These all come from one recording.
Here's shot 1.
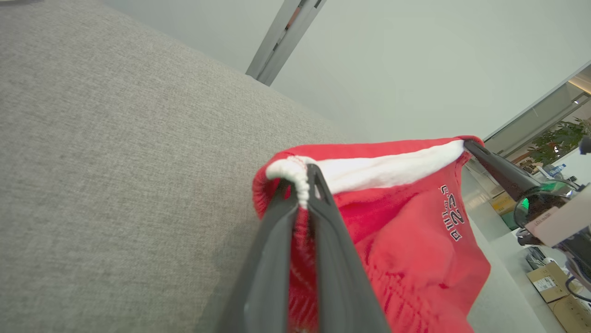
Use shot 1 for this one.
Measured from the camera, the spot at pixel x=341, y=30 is 56 centimetres away.
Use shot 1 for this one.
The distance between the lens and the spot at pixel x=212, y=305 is 11 centimetres.
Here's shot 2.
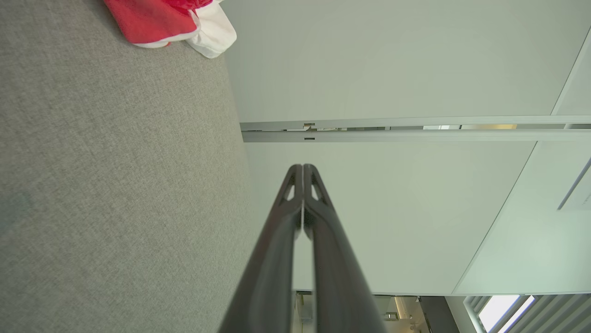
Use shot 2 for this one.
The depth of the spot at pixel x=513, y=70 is 57 centimetres.
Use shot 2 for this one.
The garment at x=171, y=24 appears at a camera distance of 17 centimetres.
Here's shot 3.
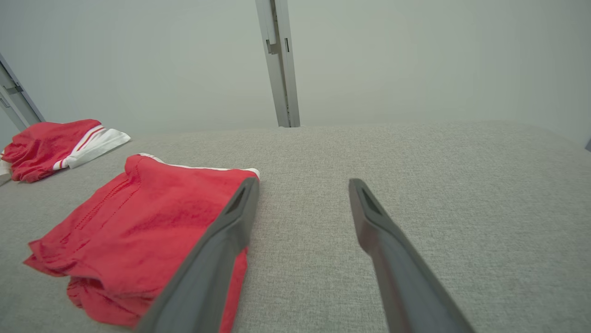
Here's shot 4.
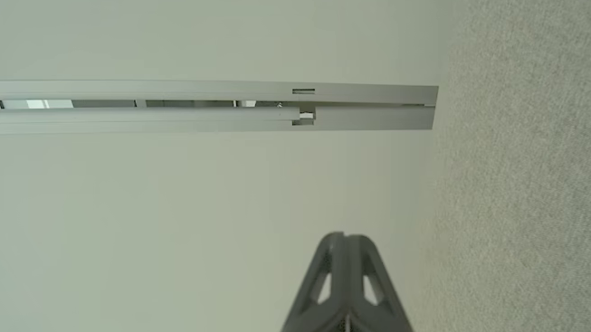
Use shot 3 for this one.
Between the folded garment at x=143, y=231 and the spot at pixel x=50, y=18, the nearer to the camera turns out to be the folded garment at x=143, y=231.
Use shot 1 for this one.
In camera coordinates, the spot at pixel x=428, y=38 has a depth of 61 centimetres.
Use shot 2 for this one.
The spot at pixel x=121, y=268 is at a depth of 17 centimetres.
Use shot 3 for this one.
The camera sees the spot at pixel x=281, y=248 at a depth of 21 centimetres.
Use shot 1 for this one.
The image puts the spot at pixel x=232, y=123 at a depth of 20 centimetres.
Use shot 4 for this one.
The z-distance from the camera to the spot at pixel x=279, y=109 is 73 centimetres.
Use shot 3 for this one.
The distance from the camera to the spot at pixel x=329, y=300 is 17 centimetres.
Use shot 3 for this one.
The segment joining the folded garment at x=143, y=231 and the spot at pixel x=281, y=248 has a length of 11 centimetres.
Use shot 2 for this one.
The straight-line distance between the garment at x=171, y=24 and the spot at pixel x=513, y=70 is 80 centimetres.
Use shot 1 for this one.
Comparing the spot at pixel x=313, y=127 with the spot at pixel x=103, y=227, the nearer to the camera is the spot at pixel x=103, y=227.
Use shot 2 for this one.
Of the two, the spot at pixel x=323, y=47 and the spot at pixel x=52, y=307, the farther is the spot at pixel x=323, y=47.
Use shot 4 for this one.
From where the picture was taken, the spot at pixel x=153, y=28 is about 68 centimetres away.
